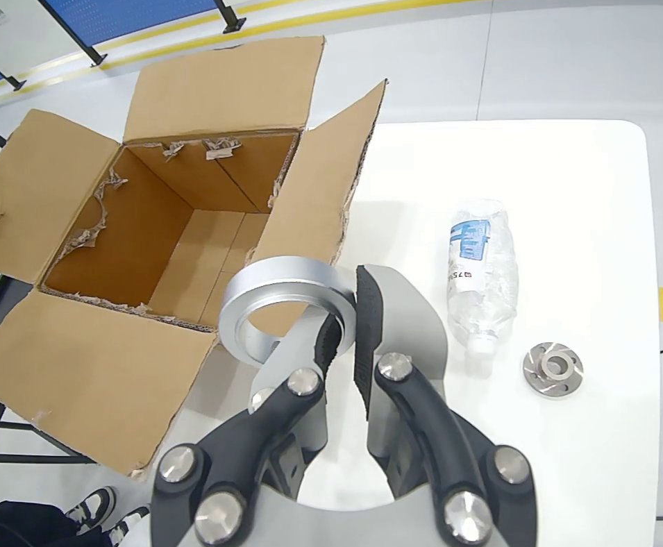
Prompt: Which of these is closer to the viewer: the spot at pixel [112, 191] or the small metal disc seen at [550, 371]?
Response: the small metal disc seen at [550, 371]

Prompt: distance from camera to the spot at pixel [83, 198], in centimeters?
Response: 46.9 cm

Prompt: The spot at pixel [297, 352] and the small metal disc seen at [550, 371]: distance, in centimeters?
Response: 33.9 cm

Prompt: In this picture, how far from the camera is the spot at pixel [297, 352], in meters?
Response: 0.101 m

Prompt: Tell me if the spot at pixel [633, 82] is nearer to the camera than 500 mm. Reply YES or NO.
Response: NO

